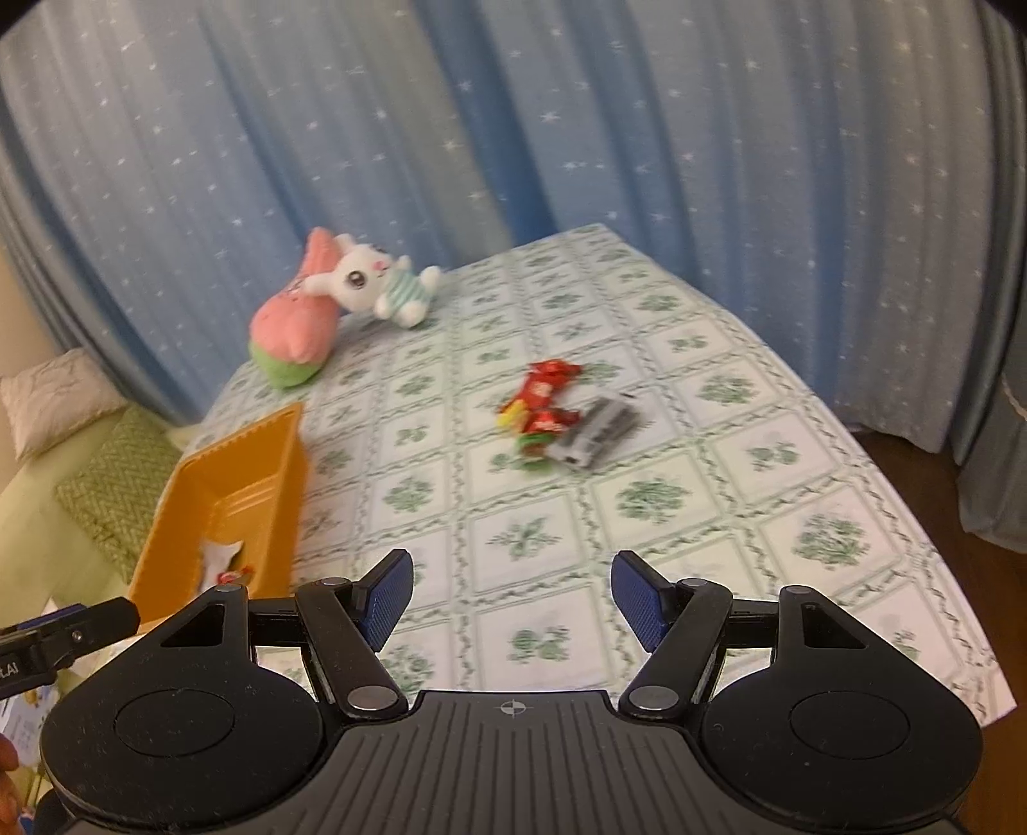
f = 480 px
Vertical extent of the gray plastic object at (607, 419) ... 2.0 centimetres
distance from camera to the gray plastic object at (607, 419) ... 39.0 centimetres
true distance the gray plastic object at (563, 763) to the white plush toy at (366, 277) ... 69.2 centimetres
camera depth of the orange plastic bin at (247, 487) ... 53.5 centimetres
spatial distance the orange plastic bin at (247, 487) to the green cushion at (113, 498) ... 92.2 centimetres
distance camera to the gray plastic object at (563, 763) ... 4.6 centimetres
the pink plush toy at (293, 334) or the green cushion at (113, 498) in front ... the pink plush toy
